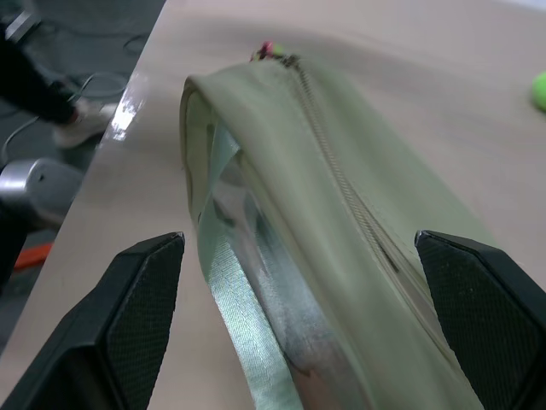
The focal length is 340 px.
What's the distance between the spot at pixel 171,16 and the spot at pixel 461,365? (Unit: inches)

Roughly 19 inches in a straight line.

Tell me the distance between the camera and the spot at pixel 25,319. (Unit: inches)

8 inches from the camera.

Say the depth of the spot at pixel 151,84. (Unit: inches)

Maybe 14 inches.

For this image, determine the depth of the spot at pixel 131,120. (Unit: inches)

Its depth is about 13 inches.

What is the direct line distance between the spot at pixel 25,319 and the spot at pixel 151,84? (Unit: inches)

That's roughly 10 inches.

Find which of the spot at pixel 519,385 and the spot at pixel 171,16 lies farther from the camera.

The spot at pixel 171,16, I'd say.

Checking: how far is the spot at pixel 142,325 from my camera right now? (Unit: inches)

It's roughly 3 inches from the lens.

